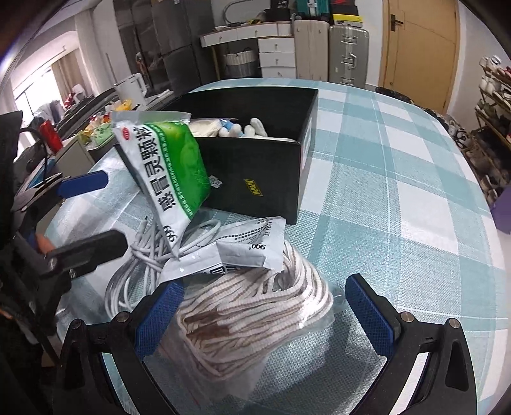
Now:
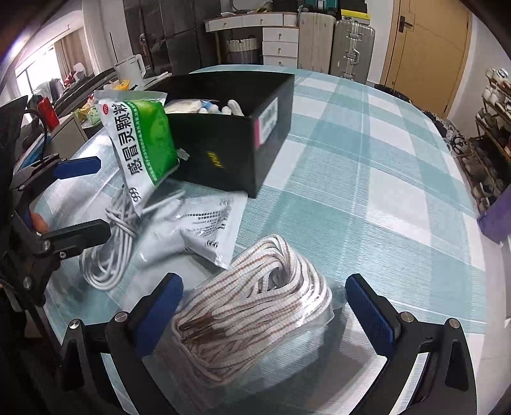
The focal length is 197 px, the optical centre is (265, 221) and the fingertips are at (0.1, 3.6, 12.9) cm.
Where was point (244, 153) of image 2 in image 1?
[286, 179]
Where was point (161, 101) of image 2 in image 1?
[185, 122]
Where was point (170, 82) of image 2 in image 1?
[188, 101]
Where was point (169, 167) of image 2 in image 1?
[202, 198]
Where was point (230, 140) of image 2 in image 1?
[270, 167]
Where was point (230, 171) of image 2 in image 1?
[268, 199]
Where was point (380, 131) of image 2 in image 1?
[397, 140]
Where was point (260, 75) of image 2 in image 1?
[280, 91]
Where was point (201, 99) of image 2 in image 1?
[219, 117]
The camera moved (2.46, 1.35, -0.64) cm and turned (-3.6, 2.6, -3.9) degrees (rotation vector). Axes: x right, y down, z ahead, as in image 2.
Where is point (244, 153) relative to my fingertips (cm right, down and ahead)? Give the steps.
In image 1: (286, 179)
Lens distortion: small
With the camera's turn undone = (286, 179) rotated by (3.6, -2.6, 3.9) degrees = (281, 167)
Disparity in x = 281 - 244 = 37 px
Pixels from centre = 281 - 265 = 16 px
Depth = (focal length · move right - pixels from centre · move ahead) / disparity = (197 · 2.46 - 16 · (-0.64)) / 37 = (484.62 - (-10.24)) / 37 = 494.86 / 37 = 13.4 cm
Right of the camera ≈ -1.5 cm
Down from the camera ≈ -4.9 cm
Offset = (right, down, depth) - fingertips = (-1.5, -4.9, 13.4) - (0.1, 3.6, 12.9) = (-1.6, -8.5, 0.5) cm
Is that point where the fingertips would close? no
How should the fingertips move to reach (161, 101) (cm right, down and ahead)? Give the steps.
In image 1: (185, 122)
Lens distortion: too large to triangulate
Depth ≈ 11.5 cm
Right of the camera ≈ -8.0 cm
Down from the camera ≈ -9.3 cm
Offset = (right, down, depth) - fingertips = (-8.0, -9.3, 11.5) - (0.1, 3.6, 12.9) = (-8.1, -12.9, -1.4) cm
Is that point where the fingertips would close? no
